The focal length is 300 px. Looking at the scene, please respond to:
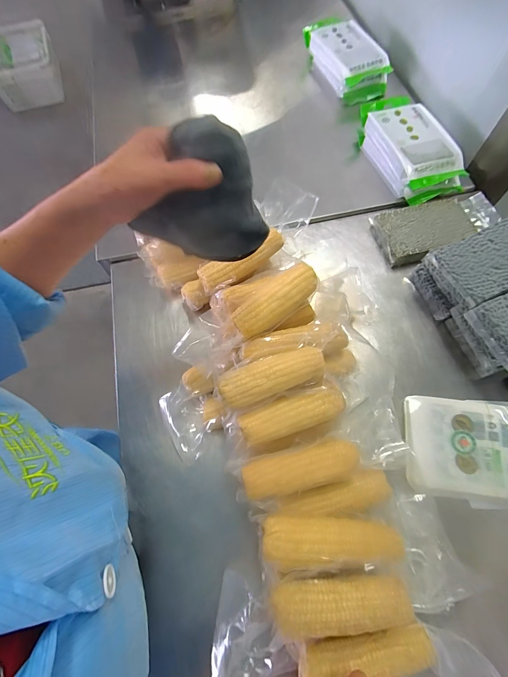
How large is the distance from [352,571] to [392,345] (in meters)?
0.34

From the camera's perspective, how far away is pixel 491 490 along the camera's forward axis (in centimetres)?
42.0

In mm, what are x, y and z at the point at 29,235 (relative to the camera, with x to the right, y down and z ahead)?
(-215, -99, 290)

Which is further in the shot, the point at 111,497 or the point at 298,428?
the point at 298,428

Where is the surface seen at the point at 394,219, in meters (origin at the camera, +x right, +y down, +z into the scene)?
(0.276, -0.233, 0.594)

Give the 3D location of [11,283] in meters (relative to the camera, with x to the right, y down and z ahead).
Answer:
(-0.234, -0.053, 0.292)

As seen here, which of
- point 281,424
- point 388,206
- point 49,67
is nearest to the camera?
point 281,424

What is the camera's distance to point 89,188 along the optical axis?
0.891ft

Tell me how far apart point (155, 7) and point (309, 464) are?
61.79 inches

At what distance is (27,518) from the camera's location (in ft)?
0.63

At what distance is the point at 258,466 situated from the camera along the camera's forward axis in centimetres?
38.1

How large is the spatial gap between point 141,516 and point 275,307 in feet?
1.17

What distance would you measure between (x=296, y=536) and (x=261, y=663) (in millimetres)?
181

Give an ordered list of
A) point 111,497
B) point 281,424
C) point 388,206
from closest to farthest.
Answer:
1. point 111,497
2. point 281,424
3. point 388,206

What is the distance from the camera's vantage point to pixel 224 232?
0.32 meters

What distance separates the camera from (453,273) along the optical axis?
0.47 meters

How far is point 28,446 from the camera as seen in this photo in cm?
22.6

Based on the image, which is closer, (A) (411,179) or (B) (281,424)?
(B) (281,424)

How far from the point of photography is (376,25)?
4.559 feet

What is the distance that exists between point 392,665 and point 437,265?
0.52 m

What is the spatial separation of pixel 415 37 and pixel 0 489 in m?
2.12

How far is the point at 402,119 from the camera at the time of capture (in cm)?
64.4

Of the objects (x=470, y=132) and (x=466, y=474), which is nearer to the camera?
(x=466, y=474)
